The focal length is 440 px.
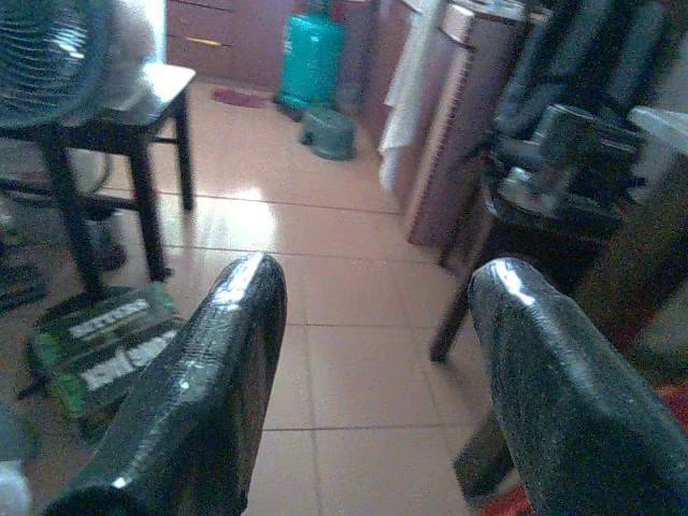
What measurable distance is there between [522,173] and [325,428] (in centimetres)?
63.6

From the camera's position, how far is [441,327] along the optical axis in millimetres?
966

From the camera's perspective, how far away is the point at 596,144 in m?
0.805

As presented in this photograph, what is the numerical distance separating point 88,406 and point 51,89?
1.558ft

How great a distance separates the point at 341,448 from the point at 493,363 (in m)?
0.800

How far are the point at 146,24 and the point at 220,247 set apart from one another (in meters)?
0.537

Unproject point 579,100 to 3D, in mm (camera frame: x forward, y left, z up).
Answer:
(919, -504, 329)

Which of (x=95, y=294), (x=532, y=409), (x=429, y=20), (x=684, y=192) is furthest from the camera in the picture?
(x=429, y=20)

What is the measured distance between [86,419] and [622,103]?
117.2 centimetres

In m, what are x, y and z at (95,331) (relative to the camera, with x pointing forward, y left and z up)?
(0.751, 0.434, -0.135)

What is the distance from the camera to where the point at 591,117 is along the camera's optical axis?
0.787 m

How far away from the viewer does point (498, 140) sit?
93.5 centimetres

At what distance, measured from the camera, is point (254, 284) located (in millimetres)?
81

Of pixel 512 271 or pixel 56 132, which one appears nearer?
pixel 512 271

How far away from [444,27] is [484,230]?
0.660 metres

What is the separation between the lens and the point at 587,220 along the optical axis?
854mm

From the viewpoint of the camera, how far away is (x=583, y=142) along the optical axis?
799mm

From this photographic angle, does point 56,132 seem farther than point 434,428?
No

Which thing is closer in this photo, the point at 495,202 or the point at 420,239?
the point at 495,202

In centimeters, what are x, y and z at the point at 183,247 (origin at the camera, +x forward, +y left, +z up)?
(113.0, 42.1, 1.7)

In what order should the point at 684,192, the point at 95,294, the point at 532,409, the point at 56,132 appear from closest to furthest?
the point at 532,409 < the point at 684,192 < the point at 56,132 < the point at 95,294

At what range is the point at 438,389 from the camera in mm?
933

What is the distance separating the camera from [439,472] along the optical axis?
2.619 feet
